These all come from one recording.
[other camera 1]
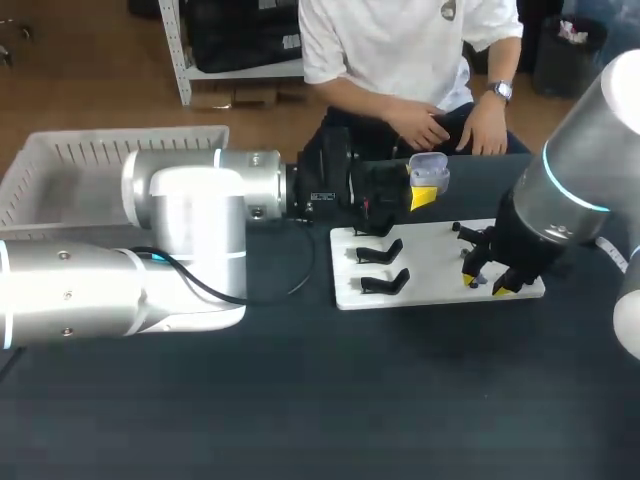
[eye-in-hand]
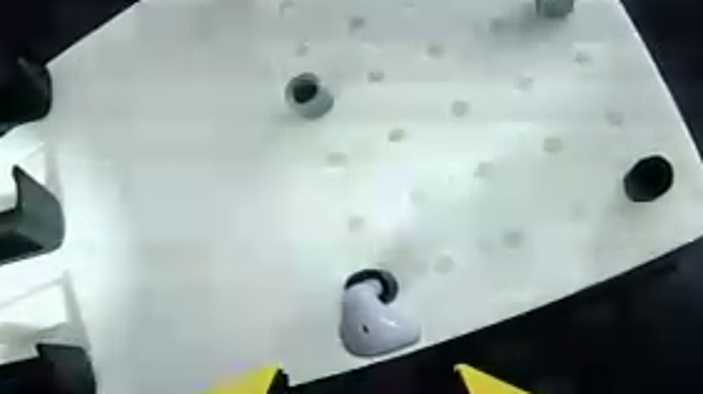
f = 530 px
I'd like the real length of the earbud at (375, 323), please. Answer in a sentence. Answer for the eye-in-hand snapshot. My estimate is 21mm.
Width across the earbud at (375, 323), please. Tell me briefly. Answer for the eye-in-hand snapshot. Maybe 14mm.
